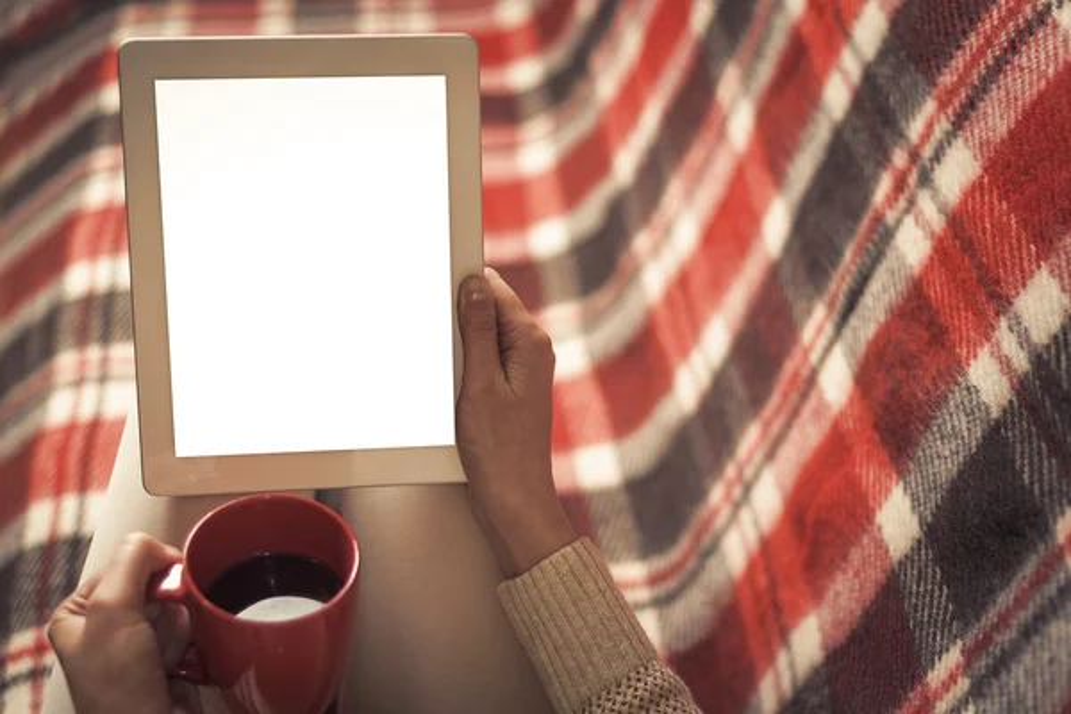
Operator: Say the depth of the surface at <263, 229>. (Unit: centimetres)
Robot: Around 72.8 cm.
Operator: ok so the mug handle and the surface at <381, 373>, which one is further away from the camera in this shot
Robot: The surface at <381, 373>.
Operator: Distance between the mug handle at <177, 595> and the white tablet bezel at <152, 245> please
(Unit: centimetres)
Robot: Around 18.8 cm.
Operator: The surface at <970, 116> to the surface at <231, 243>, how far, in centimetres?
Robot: Around 38.5 cm.
